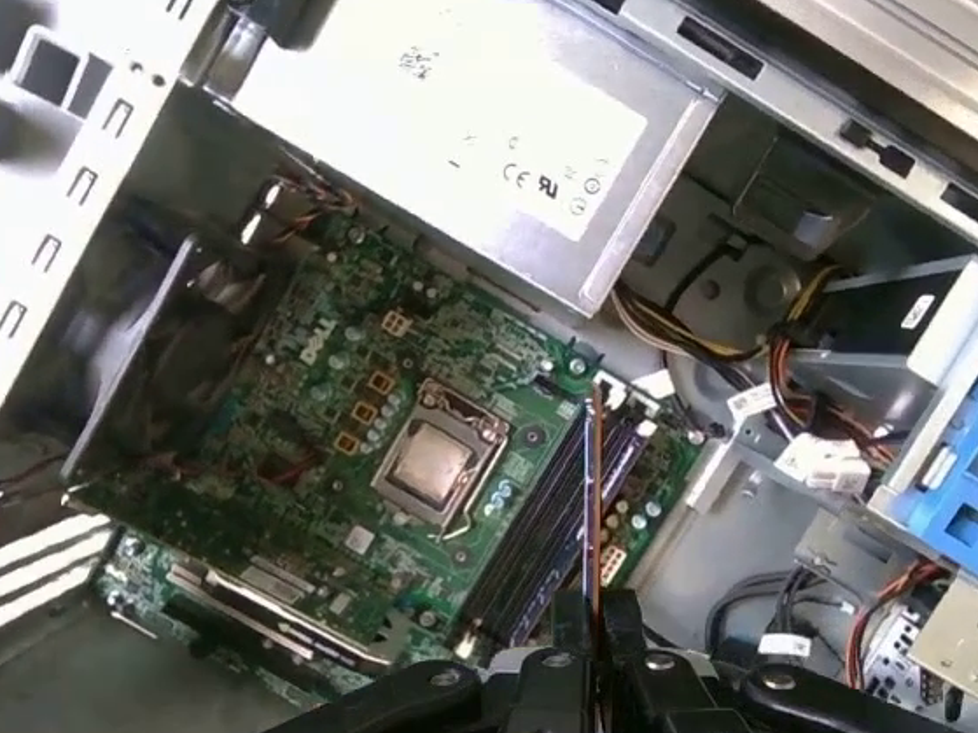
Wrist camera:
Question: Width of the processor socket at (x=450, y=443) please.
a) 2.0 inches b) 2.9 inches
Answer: a

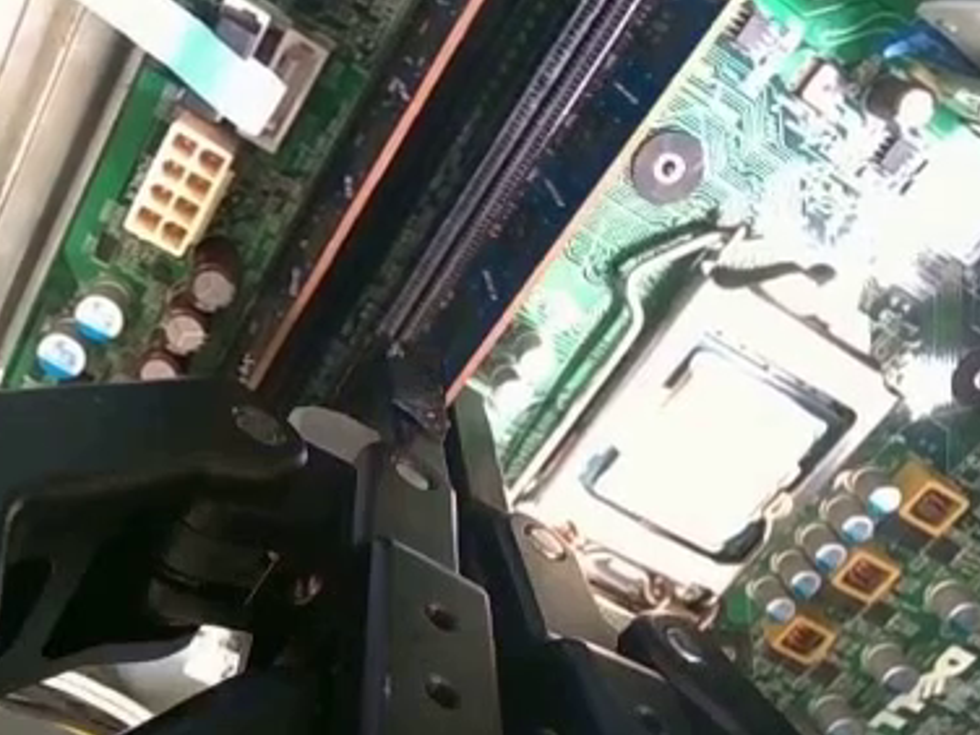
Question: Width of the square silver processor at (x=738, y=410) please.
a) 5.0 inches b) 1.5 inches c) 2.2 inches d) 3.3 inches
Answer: c

